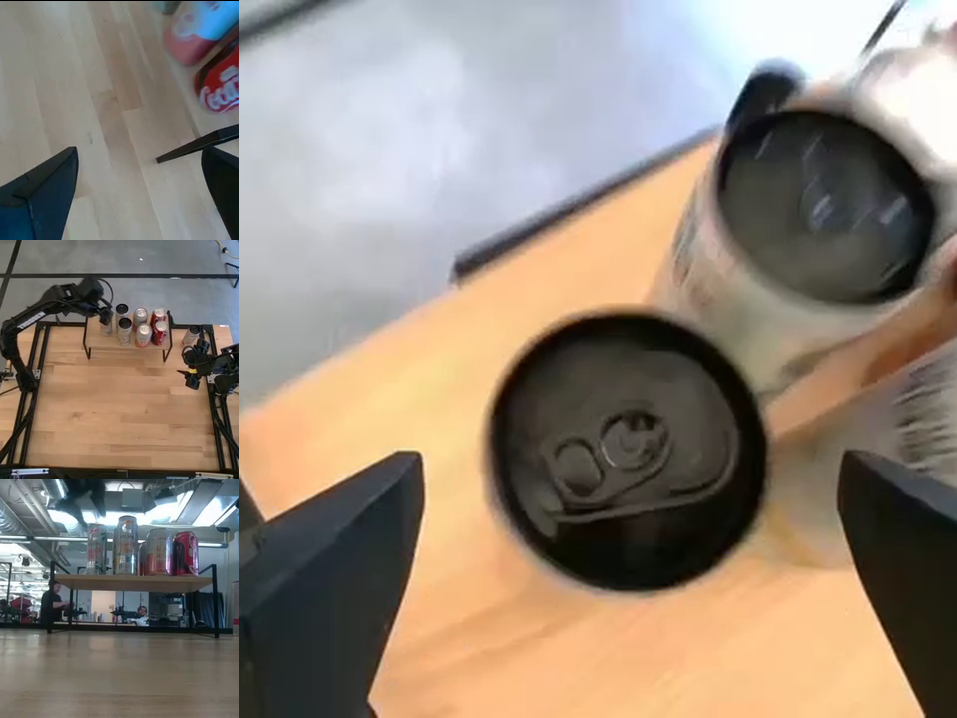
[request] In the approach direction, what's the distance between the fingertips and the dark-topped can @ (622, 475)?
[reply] roughly 0.9 cm
